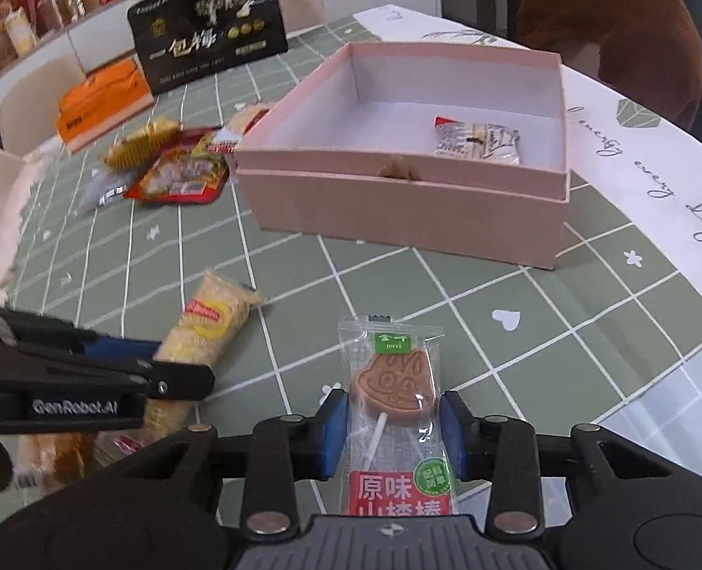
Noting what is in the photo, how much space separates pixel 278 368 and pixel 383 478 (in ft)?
0.398

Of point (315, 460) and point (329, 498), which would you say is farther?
point (329, 498)

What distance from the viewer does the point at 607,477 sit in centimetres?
5.9

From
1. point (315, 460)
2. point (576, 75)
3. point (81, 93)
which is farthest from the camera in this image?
point (81, 93)

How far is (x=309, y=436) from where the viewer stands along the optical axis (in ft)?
0.308

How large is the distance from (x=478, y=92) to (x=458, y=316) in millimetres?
239

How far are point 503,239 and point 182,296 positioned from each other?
20.6 centimetres

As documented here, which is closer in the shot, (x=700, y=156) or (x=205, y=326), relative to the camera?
(x=205, y=326)

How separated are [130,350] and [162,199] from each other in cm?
18.1

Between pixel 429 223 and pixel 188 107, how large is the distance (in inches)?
16.42

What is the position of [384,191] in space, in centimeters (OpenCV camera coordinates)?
(1.8, -5.2, 22.9)

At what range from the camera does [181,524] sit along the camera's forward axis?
2.05 inches

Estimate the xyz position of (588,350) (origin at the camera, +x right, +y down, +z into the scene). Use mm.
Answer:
(122, 33, 189)

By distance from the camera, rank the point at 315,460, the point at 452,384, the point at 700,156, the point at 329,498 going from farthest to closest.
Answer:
the point at 700,156 > the point at 452,384 > the point at 329,498 > the point at 315,460

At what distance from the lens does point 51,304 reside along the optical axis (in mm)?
296

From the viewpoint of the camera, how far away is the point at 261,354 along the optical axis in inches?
8.91

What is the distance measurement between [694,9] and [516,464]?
2.086 meters

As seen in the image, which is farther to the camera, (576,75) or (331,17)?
(331,17)

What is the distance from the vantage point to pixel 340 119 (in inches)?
14.45

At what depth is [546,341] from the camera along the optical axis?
0.198 meters

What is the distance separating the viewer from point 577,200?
262 mm

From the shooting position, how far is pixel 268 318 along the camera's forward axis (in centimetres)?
24.2

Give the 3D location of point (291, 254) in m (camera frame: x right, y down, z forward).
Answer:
(-0.039, -0.020, 0.272)
